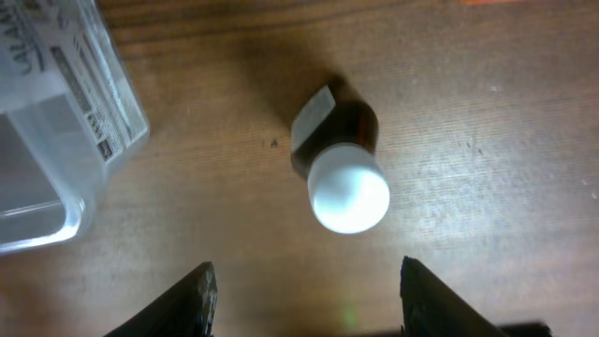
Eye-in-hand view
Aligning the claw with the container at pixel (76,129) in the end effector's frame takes 4.0 in to the left and 1.1 in up.
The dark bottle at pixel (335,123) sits 2.9 in from the gripper's fingertips.
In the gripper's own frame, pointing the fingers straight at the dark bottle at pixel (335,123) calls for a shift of 0.7 in to the right and 1.2 in up.
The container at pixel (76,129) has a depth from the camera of 5.5 in.
